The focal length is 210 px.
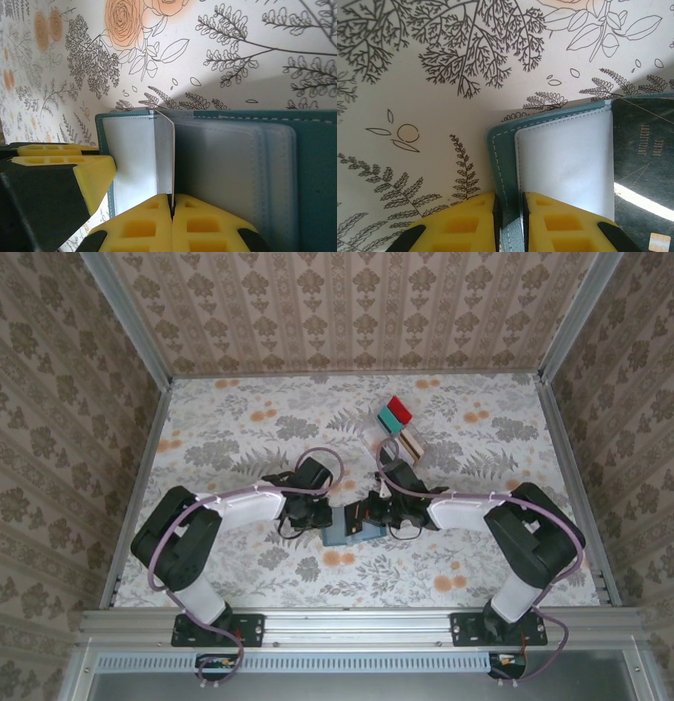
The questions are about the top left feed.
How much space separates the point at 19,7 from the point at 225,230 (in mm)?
331

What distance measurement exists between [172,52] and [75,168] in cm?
8.6

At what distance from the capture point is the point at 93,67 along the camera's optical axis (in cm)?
16.5

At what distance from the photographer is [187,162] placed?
0.103 m

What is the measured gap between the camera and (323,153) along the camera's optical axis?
6.4 centimetres

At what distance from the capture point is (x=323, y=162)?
0.064 meters

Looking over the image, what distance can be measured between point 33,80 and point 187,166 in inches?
10.50

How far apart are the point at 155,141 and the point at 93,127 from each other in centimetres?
8.3

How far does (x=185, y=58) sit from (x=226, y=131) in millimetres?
44

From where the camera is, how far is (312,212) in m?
0.068

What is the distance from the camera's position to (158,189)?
0.426ft

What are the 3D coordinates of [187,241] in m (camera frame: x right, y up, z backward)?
(0.005, -0.032, -0.058)

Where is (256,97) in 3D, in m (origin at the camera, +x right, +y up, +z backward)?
(0.036, 0.012, -0.084)

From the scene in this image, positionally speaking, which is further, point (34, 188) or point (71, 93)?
point (71, 93)

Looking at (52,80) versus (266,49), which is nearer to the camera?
(266,49)

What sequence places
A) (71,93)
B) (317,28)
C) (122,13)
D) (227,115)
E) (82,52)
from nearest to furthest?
1. (317,28)
2. (227,115)
3. (122,13)
4. (82,52)
5. (71,93)

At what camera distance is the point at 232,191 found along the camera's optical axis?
8.5 cm

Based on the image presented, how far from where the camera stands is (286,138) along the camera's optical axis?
0.068 metres

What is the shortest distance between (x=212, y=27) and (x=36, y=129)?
1.011ft

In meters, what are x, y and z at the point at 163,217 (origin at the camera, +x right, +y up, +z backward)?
(-0.002, -0.031, -0.070)

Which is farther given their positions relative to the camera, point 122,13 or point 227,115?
point 122,13

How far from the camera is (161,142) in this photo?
0.118 meters

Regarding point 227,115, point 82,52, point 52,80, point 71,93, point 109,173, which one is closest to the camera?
point 227,115
